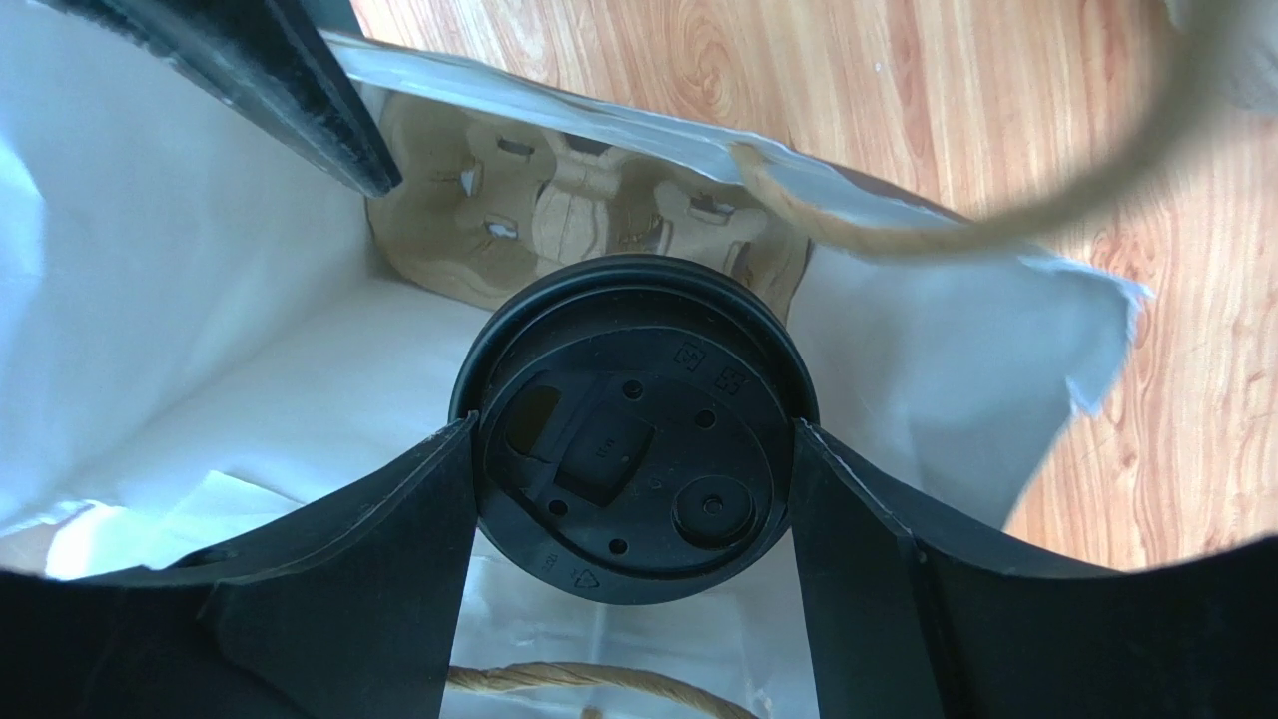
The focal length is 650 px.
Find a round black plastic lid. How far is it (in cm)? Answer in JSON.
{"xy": [636, 385], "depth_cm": 13.8}
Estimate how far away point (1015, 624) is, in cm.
5.6
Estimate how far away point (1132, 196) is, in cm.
35.4
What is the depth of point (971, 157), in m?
0.348
